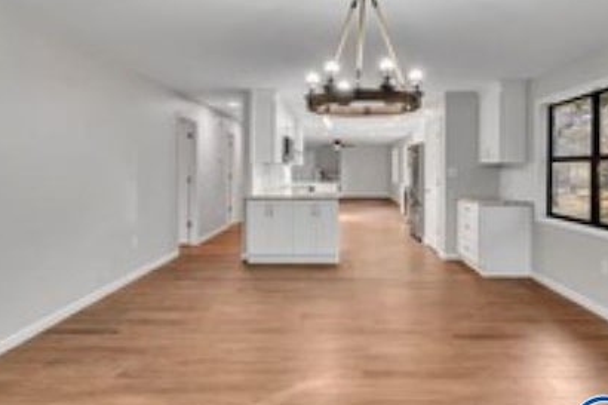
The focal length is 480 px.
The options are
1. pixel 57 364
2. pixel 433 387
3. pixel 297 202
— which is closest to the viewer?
pixel 433 387

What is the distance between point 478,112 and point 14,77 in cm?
526

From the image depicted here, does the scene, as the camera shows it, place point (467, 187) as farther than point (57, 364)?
Yes

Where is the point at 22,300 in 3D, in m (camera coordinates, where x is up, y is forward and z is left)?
(-0.70, 3.73, 2.01)

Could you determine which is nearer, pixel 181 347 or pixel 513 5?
pixel 513 5

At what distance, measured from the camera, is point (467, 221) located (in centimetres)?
600

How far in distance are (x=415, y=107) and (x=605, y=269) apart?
2444 mm

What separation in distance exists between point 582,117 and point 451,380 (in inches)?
126

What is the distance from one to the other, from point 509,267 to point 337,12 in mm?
3816

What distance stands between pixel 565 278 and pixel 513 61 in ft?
7.46

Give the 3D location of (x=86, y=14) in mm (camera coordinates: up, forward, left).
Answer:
(1335, 3442, 1518)

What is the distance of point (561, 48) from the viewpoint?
402 cm

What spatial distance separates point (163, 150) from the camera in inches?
249

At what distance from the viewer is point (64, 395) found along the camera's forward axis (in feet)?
9.56

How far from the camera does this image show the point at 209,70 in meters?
5.25

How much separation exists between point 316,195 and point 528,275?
283 centimetres

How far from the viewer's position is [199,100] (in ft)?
24.9

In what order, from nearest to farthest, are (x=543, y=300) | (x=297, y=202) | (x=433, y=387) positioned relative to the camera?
(x=433, y=387), (x=543, y=300), (x=297, y=202)

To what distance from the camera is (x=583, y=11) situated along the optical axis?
3.05m

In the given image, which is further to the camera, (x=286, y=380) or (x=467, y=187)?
(x=467, y=187)

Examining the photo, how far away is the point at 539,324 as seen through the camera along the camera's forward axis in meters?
3.84

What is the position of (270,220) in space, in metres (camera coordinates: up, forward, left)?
(-0.22, 6.34, 0.41)

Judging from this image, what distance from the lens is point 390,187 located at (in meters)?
17.9
